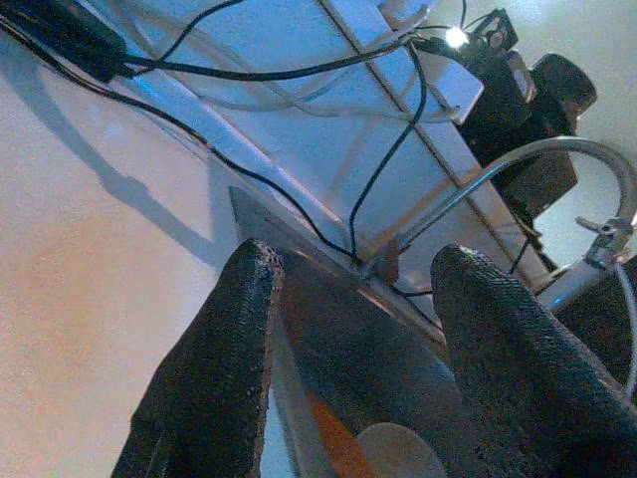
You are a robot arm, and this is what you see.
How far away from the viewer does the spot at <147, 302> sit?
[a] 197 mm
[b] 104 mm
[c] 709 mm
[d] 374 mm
[a]
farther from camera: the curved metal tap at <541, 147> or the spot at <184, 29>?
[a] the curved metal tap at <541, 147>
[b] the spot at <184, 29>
[a]
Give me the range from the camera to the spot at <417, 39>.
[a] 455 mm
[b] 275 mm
[a]
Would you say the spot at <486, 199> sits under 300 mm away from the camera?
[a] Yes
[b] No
[b]
